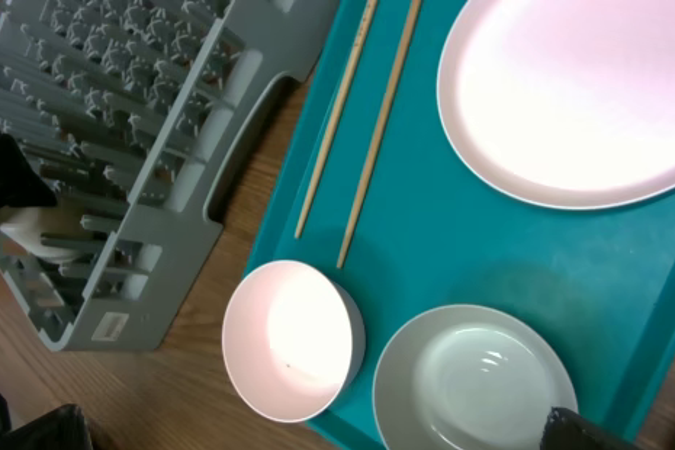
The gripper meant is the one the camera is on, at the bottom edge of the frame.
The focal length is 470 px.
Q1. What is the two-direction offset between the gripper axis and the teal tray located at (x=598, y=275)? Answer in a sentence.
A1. In the gripper's frame, pointing the fingers straight at the teal tray located at (x=598, y=275) calls for a shift of 17.7 cm right and 5.8 cm down.

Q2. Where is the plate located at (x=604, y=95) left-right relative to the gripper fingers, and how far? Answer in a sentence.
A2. The side-to-side move that centers the gripper on the plate located at (x=604, y=95) is 18.5 cm right.

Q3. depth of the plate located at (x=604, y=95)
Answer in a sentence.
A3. The camera is separated from the plate located at (x=604, y=95) by 29.8 cm.

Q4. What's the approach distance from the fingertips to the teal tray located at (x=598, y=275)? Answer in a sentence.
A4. Along the gripper's pointing direction, the teal tray located at (x=598, y=275) lies ahead of the fingertips by 19.0 cm.

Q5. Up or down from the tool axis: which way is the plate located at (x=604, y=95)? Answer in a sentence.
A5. To aim directly at the plate located at (x=604, y=95), the end effector must shift, in its own frame, up.

